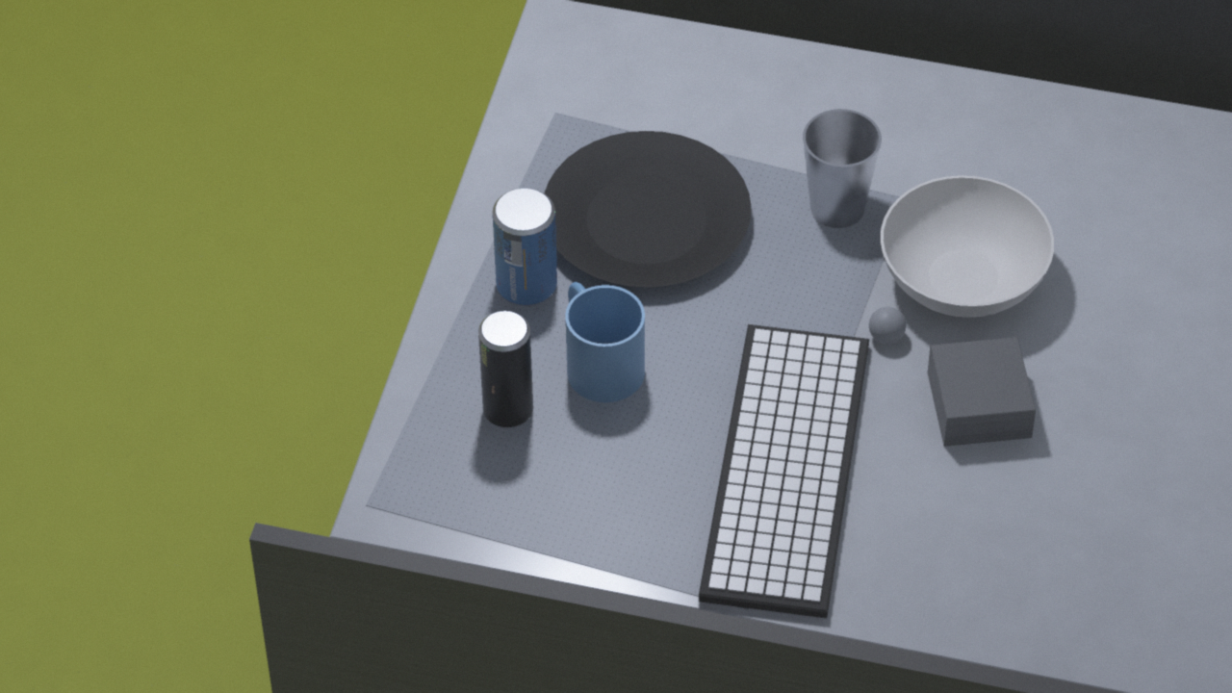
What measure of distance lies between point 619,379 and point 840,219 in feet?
1.112

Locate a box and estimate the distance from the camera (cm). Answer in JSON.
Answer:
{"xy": [981, 392], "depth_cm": 358.4}

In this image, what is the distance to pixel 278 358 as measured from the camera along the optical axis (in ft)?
15.397

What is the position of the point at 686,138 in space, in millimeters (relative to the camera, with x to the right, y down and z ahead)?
(78, -231, 3846)

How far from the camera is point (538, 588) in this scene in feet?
10.558

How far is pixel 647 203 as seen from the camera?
3.810 meters

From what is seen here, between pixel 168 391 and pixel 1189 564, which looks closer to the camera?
pixel 1189 564

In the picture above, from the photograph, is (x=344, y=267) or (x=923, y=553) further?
(x=344, y=267)

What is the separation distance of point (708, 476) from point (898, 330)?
267 millimetres

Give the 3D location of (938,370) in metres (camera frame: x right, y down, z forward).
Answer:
(0.335, 0.024, 3.603)

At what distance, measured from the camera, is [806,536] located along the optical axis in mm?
3504

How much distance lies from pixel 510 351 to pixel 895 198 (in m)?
0.538

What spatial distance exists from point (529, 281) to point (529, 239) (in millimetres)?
68

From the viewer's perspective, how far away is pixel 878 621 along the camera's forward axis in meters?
3.459

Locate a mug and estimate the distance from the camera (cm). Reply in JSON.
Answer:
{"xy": [604, 342], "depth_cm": 368.5}

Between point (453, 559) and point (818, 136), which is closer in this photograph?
point (453, 559)

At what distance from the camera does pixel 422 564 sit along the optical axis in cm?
323.7

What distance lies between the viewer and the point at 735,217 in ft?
12.400

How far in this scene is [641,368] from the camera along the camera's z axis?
3.632m
